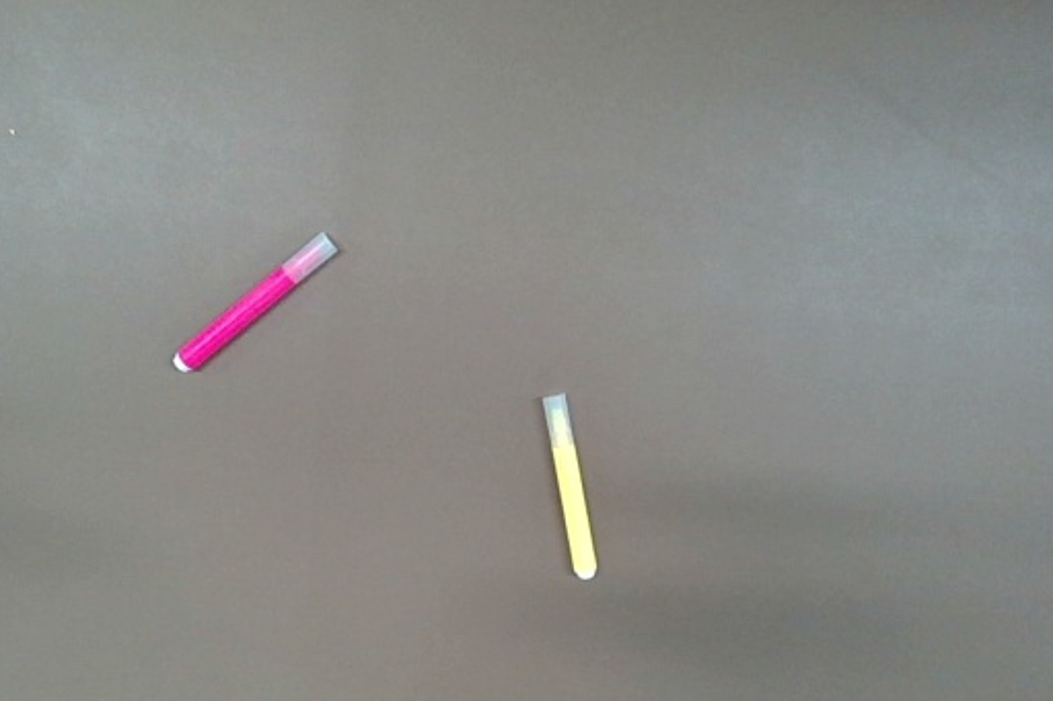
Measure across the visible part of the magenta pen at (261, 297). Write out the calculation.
Physical size ≈ 13.3 cm
Opposite edges: (177, 368), (330, 240)
Apparent size = √((330 - 177)² + (368 - 240)²) = 199 px
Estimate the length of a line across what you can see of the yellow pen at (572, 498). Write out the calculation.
Physical size ≈ 13.4 cm
Opposite edges: (554, 394), (587, 578)
Apparent size = √((587 - 554)² + (578 - 394)²) = 187 px
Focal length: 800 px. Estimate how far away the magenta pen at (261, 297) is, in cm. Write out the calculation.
Distance from the camera = focal length × physical size / apparent size = 800 × 13.3 / 199 = 53.5 cm
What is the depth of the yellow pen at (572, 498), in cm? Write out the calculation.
Distance from the camera = focal length × physical size / apparent size = 800 × 13.4 / 187 = 57.3 cm
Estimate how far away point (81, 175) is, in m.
0.521
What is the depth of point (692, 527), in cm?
56.4
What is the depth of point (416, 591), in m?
0.577
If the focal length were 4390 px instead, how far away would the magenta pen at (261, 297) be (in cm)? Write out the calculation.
Distance from the camera = focal length × physical size / apparent size = 4390 × 13.3 / 199 = 293.4 cm
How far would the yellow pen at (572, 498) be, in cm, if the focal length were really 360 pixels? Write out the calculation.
Distance from the camera = focal length × physical size / apparent size = 360 × 13.4 / 187 = 25.8 cm
